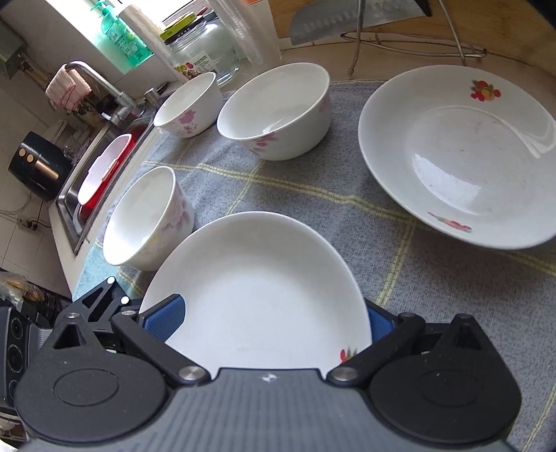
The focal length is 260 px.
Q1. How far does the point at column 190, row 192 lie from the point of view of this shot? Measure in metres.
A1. 0.281

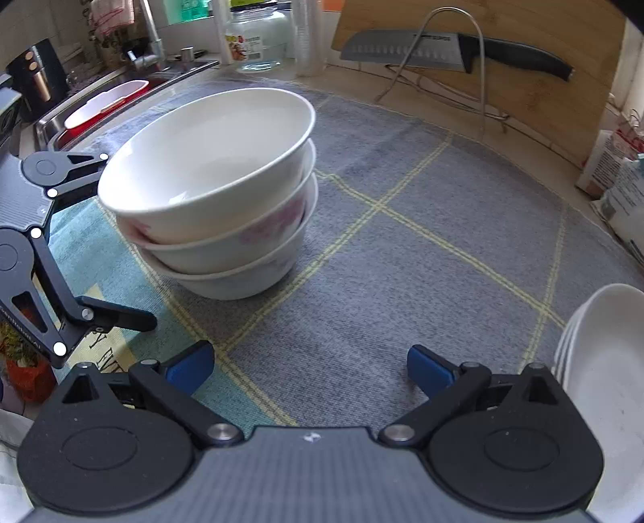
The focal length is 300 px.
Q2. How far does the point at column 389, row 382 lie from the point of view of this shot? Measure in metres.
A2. 0.148

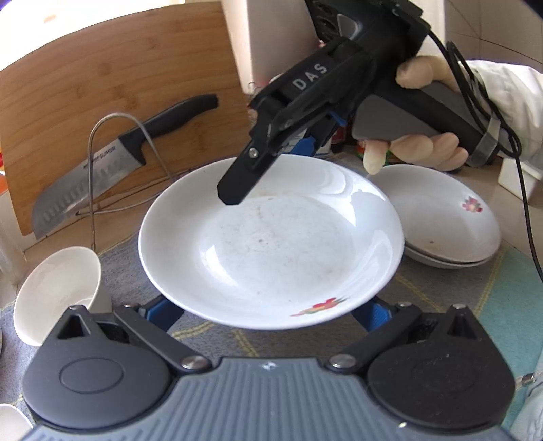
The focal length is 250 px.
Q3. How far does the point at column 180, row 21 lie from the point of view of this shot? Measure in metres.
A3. 0.261

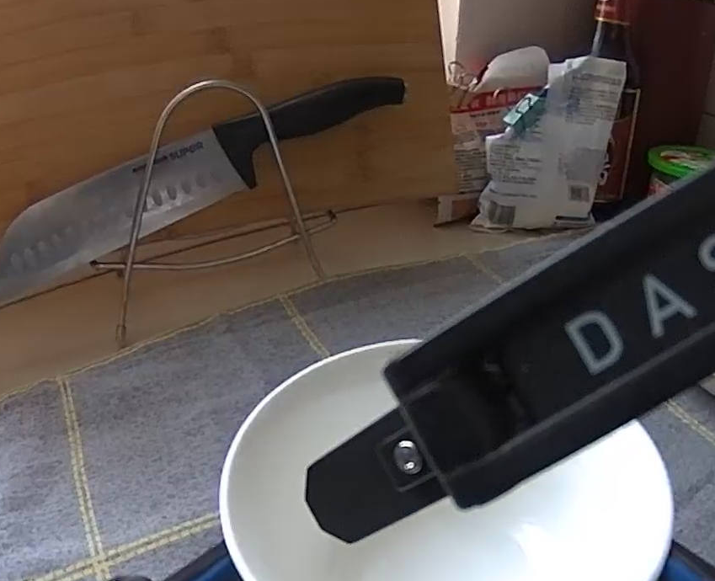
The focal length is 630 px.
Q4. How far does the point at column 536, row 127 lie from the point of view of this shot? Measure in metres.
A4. 0.496

